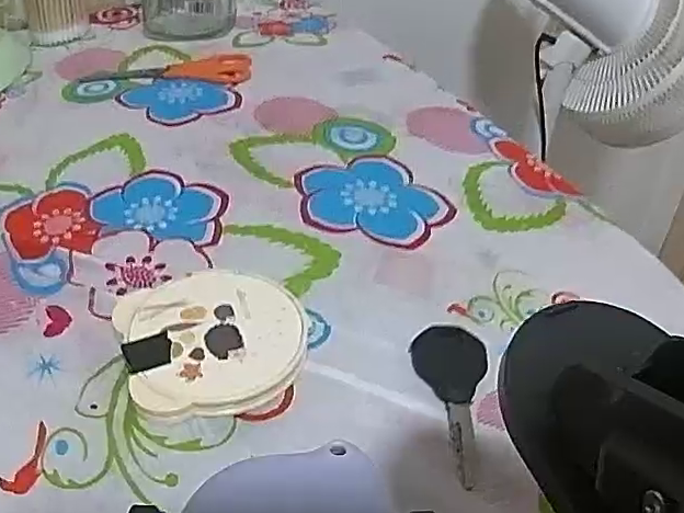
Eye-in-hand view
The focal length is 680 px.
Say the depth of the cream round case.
About 26.1 centimeters.

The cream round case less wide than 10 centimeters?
Yes.

